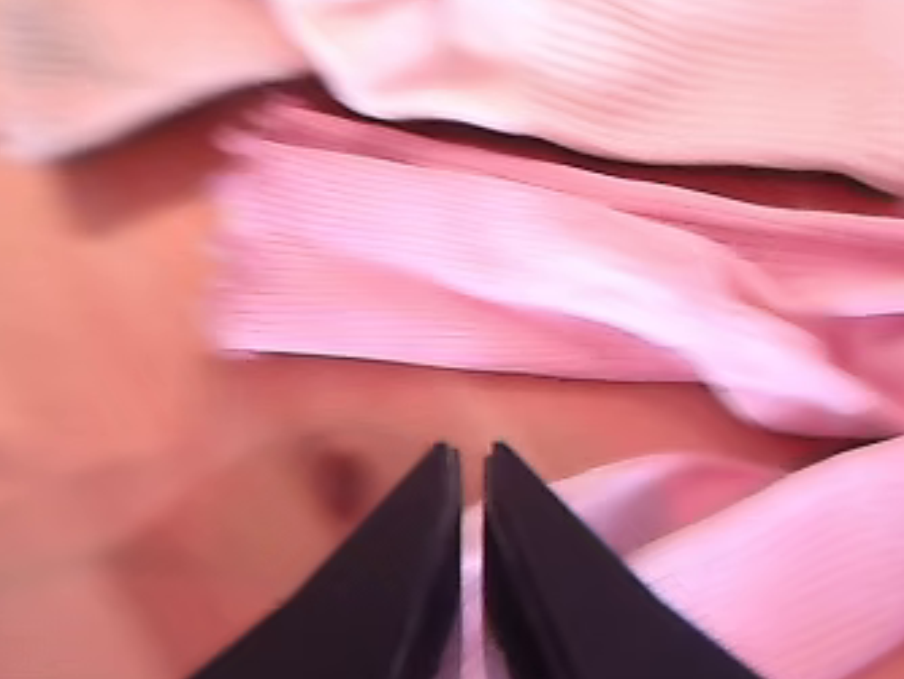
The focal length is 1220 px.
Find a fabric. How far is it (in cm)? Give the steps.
Position in the image: (374, 244)
Endpoints: (739, 412), (768, 209)
Apparent span = √((768 − 739)² + (412 − 209)²) = 205 px
Actual span ≈ 4.5 cm
Distance from the camera = focal length × actual span / apparent span = 1220 × 4.5 / 205 = 26.8 cm
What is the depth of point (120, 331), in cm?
30.0
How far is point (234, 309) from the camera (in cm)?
28.3
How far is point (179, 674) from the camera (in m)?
0.265
